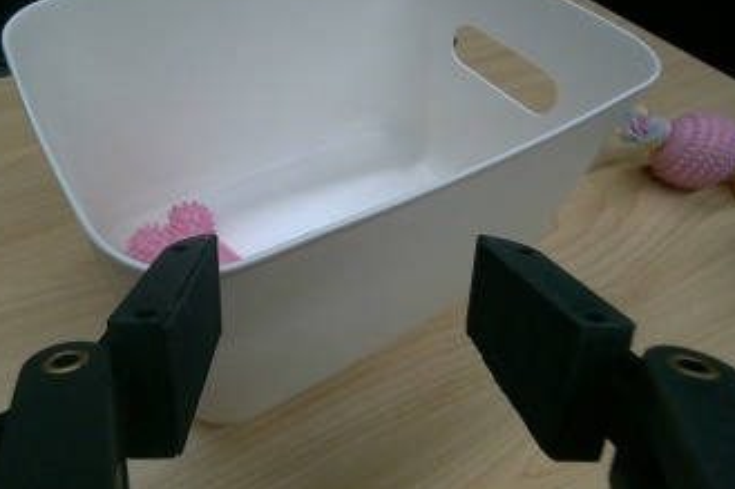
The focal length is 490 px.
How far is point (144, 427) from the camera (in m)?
0.074
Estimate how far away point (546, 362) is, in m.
0.075
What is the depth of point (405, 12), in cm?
32.8
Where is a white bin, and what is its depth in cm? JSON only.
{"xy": [271, 97], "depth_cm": 32.7}
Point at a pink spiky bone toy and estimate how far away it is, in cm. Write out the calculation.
Position in the image: (704, 155)
Opposite edges: (692, 188), (719, 114)
Size in pixels = √((719 − 692)² + (188 − 114)²) = 79 px
Physical size ≈ 5.5 cm
Depth = focal length × physical size ÷ size in pixels = 490 × 5.5 ÷ 79 = 34.1 cm
